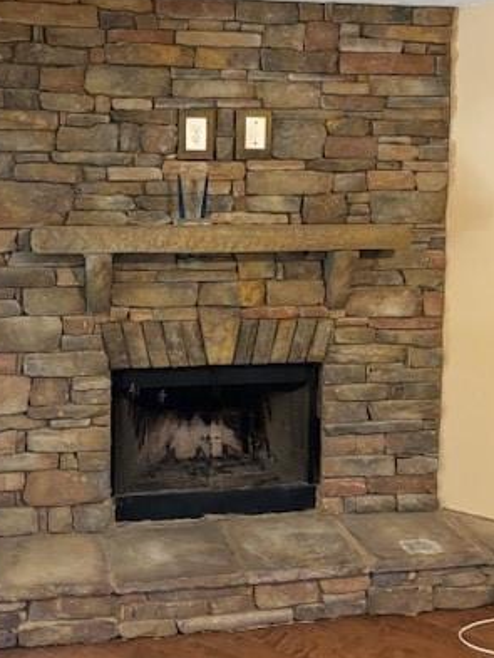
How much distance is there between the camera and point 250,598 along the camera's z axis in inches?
109

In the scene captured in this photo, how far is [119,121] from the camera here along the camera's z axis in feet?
9.02

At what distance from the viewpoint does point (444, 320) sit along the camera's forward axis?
320 cm

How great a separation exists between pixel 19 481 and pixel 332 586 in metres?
1.18

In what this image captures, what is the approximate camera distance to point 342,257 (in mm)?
2932

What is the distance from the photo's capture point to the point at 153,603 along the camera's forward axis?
105 inches

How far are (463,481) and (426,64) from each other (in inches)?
64.7

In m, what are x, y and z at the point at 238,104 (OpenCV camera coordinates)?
(-0.03, -0.83, 2.84)

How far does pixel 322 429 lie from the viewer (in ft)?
10.4

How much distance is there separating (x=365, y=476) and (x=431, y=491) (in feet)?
0.94

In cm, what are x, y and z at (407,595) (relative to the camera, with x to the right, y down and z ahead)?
(56, 92, 289)

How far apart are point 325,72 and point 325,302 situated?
0.87 m

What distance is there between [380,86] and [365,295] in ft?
2.64

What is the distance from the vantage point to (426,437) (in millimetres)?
3250

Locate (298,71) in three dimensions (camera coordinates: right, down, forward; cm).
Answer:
(19, -96, 287)

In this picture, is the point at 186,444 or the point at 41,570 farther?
the point at 186,444

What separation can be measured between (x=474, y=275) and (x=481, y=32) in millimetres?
923

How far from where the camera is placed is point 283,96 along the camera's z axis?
113 inches

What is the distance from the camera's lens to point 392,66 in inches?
116
